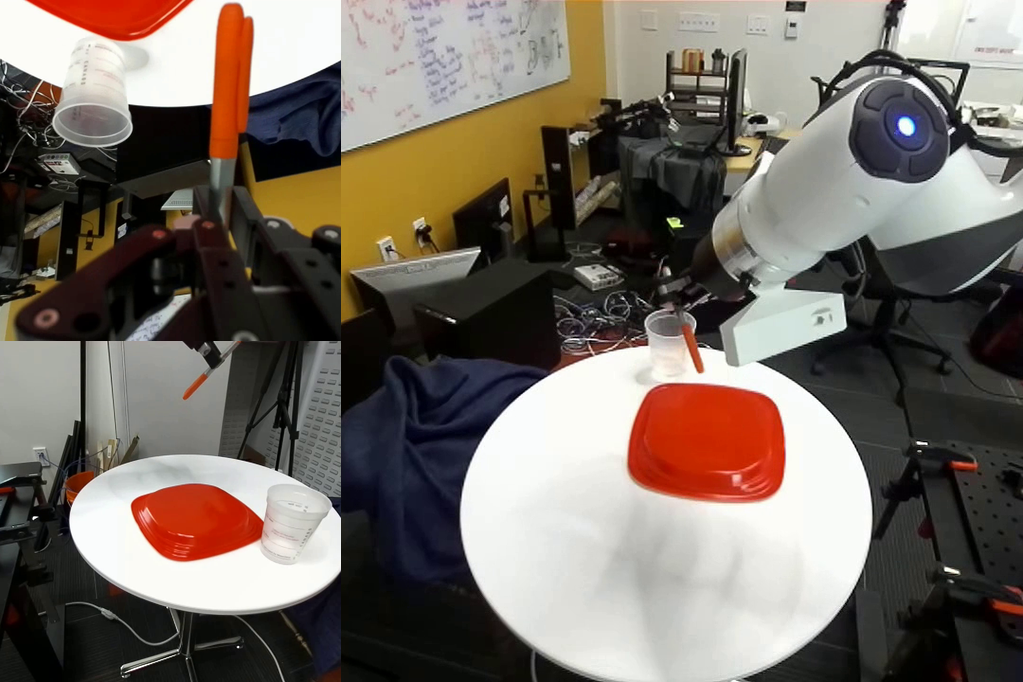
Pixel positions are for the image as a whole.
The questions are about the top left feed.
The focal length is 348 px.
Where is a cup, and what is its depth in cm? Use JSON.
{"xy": [94, 90], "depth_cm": 37.0}
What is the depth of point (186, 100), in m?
0.53
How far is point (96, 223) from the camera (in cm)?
276.6
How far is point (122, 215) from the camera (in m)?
2.34
